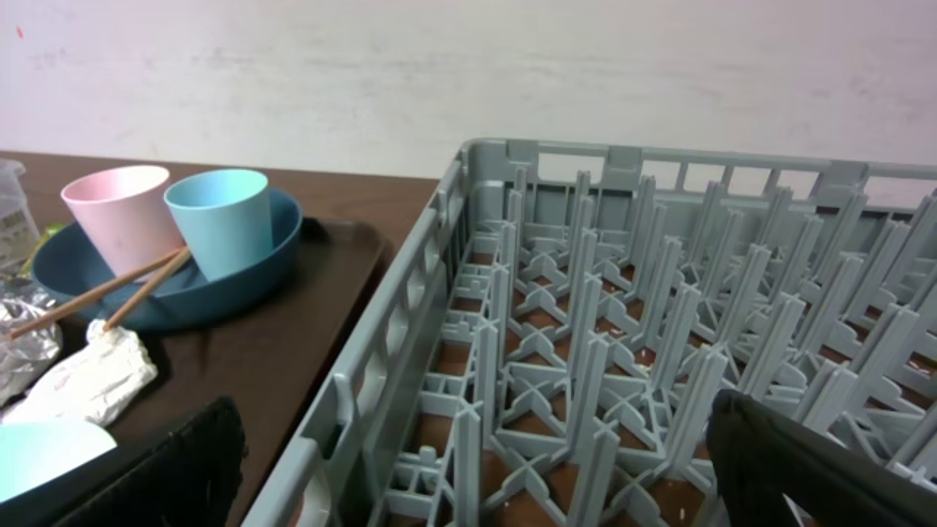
what's the side-to-side gap from the fingers to the silver foil seen at (27, 353)
Give it in cm.
left 29.6
how far left-right is the bowl seen at (191, 300) relative to the hand
Give it in cm.
left 19.7
What distance along the pointing axis separates the jaws from the silver foil seen at (27, 353) (cm)? Leave out the unit.
18.9
Range to the bowl seen at (191, 300) (cm)? Leave out the unit.
33.7
